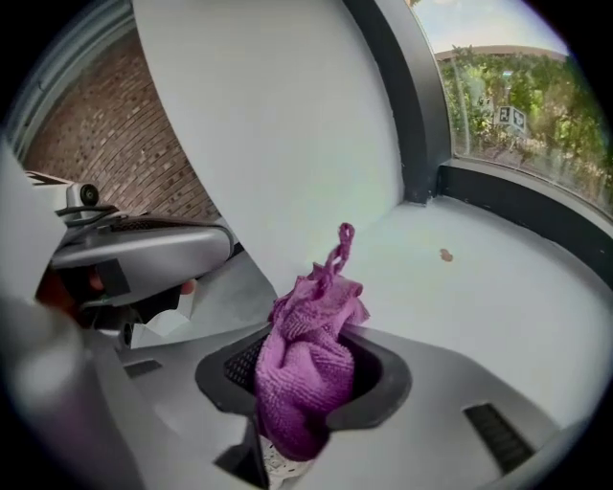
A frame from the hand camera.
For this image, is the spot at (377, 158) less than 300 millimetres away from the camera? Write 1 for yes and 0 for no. 1
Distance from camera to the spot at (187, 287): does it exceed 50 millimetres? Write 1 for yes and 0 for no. 1
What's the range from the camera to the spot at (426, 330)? around 81 millimetres
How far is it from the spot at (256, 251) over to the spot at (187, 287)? around 74 millimetres
